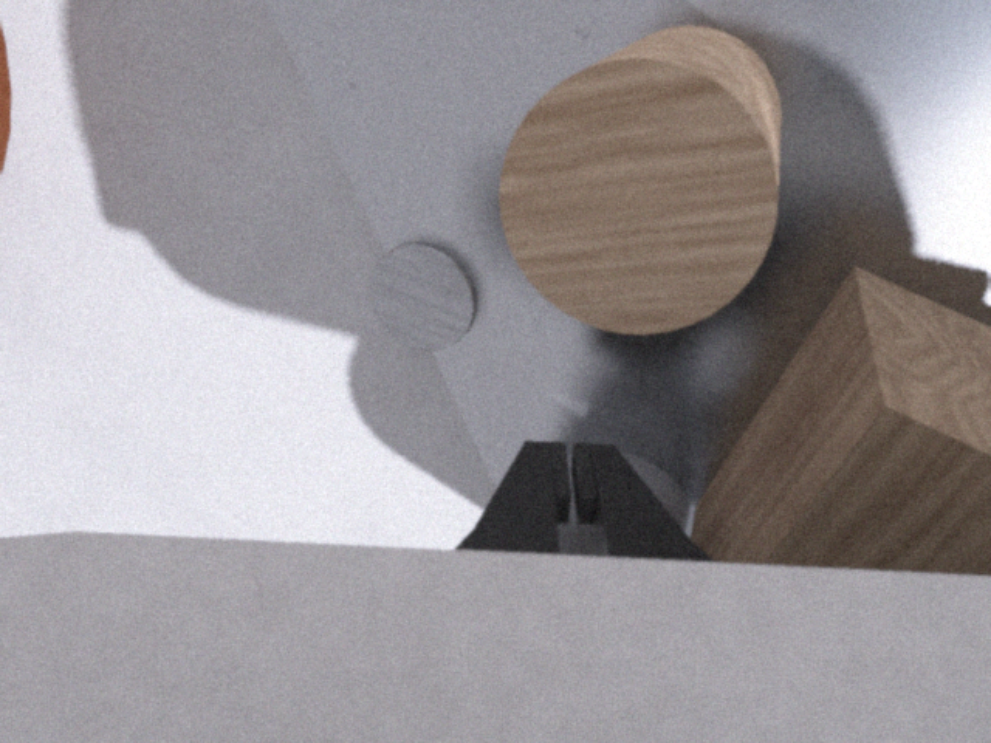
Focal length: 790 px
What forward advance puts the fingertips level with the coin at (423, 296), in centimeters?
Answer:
2.3 cm
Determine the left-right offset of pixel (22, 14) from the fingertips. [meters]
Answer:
left: 0.092 m
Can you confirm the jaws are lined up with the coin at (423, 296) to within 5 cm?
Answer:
yes
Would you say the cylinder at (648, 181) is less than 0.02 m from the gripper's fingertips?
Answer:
no
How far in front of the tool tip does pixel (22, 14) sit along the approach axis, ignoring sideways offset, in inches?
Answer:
1.8 in
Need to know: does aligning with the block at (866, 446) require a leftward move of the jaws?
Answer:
no
